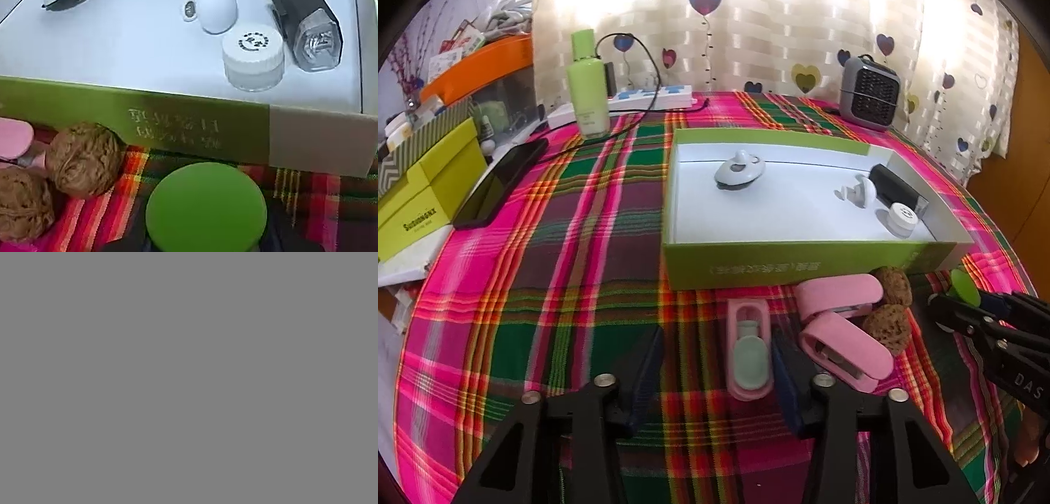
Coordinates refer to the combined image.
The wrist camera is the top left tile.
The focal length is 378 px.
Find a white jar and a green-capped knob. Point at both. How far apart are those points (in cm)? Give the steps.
White jar: pixel (253, 59), depth ≈ 15.0 cm
Green-capped knob: pixel (206, 219), depth ≈ 9.9 cm
Gap across the image ≈ 5.4 cm
Depth gap = 15.0 − 9.9 = 5.1 cm
Distance = √(gap across the image² + depth gap²) = √(5.4² + 5.1²) = 7.4 cm
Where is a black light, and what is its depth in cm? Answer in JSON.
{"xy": [303, 10], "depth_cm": 15.5}
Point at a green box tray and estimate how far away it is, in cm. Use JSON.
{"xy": [87, 108], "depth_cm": 14.1}
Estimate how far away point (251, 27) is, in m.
0.163
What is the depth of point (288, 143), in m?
0.126
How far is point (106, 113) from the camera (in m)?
0.140
